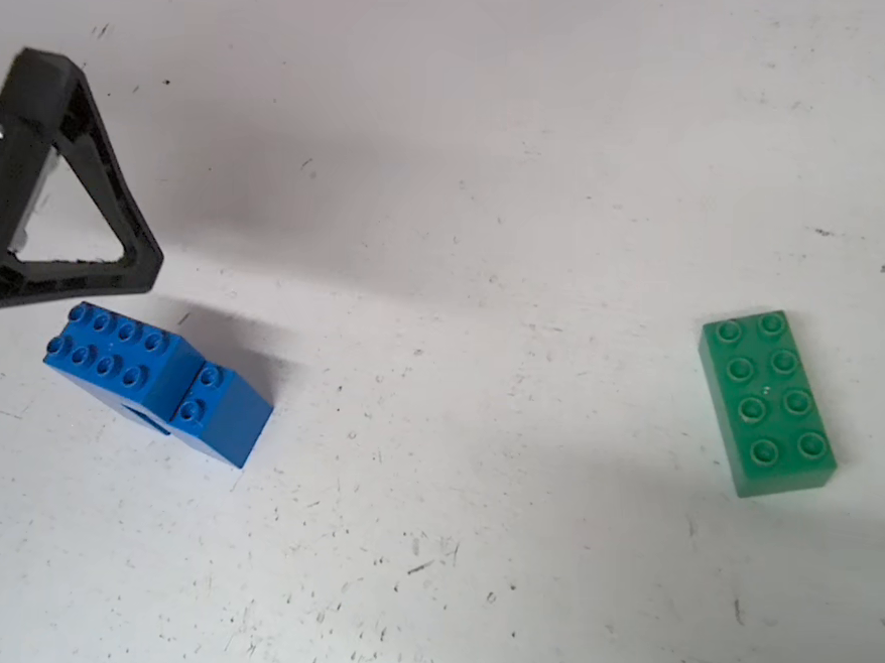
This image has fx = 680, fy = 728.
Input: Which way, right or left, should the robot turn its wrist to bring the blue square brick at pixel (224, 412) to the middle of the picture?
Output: left
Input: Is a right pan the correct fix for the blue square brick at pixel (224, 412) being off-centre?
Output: no
